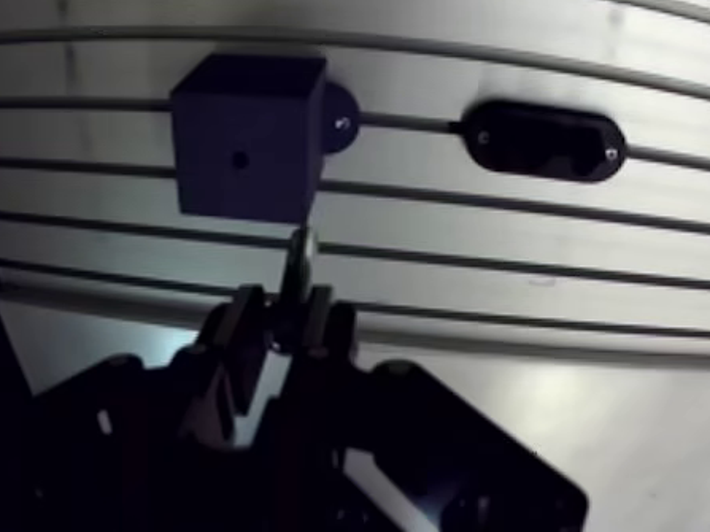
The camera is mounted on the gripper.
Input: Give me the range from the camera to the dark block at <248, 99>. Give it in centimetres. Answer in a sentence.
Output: The estimated depth of the dark block at <248, 99> from the camera is 29.4 cm.
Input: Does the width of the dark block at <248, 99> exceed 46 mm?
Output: Yes.
